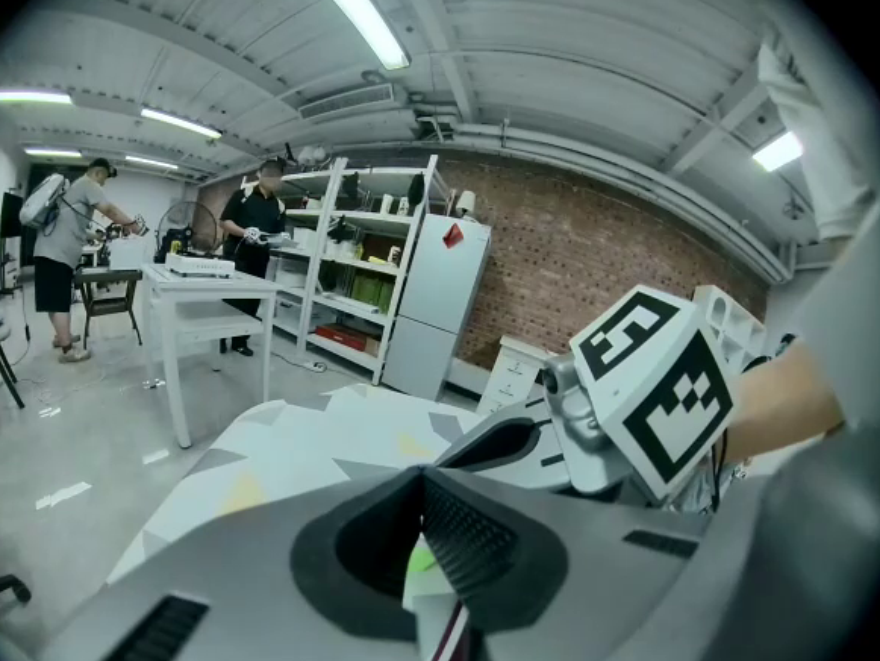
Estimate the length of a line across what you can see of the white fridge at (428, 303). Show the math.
True span ≈ 53.4 cm
Endpoints: (402, 296), (467, 315)
Span in the image = √((467 - 402)² + (315 - 296)²) = 68 px
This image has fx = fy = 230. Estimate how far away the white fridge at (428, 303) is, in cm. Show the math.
Distance from the camera = focal length · true span / span in the image = 230 · 53.4 / 68 = 180.6 cm
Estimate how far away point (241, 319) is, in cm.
103.3
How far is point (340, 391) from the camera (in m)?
0.397
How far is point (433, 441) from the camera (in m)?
0.343
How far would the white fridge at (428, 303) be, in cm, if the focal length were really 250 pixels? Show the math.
Distance from the camera = focal length · true span / span in the image = 250 · 53.4 / 68 = 196.3 cm
